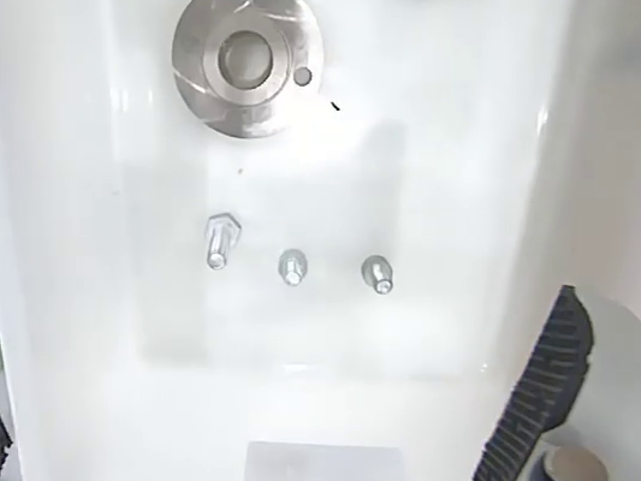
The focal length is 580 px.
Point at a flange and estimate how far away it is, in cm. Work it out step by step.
Location: (247, 55)
Edge pixels: (172, 55), (322, 55)
Size in the image = 322 - 172 = 150 px
Physical size ≈ 5.5 cm
Depth = focal length * physical size / size in the image = 580 * 5.5 / 150 = 21.3 cm
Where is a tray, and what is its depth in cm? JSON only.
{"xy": [499, 179], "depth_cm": 23.5}
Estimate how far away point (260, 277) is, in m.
0.256
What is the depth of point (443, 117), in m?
0.225
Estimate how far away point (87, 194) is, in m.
0.240
